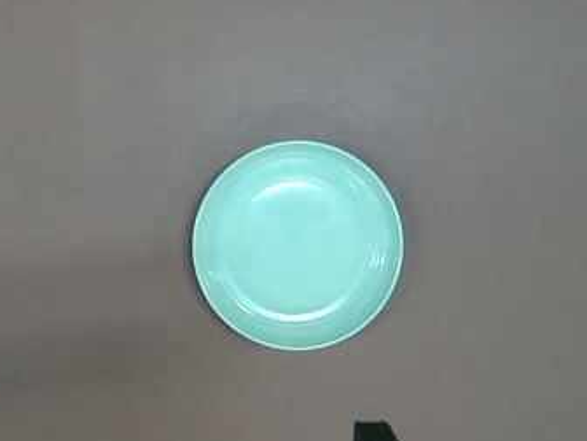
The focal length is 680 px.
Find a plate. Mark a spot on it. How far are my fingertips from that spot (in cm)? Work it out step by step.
Where the fingertips would meet: pixel (155, 436), depth ≈ 16.4 cm
Plate: pixel (297, 244), depth ≈ 65.5 cm
Ahead = object depth − fingertip depth = 65.5 − 16.4 = 49.1 cm
Right of the fingertips ≈ 10.6 cm
Down from the fingertips ≈ -0.8 cm
Straight-line distance = √(ahead² + right² + down²) = √(49.1² + 10.6² + (-0.8)²) = 50.2 cm
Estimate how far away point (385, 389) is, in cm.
66.3
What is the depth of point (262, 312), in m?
0.655
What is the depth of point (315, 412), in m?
0.665
